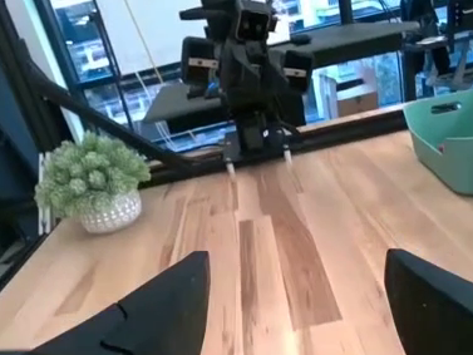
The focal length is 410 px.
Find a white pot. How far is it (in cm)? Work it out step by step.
Location: (112, 220)
Edge pixels: (85, 229), (140, 201)
Span in the image = √((140 − 85)² + (229 − 201)²) = 62 px
True span ≈ 8.7 cm
Distance = focal length × true span / span in the image = 410 × 8.7 / 62 = 57.5 cm
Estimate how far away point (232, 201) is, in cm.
62.2
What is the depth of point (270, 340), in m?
0.344
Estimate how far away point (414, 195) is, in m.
0.524
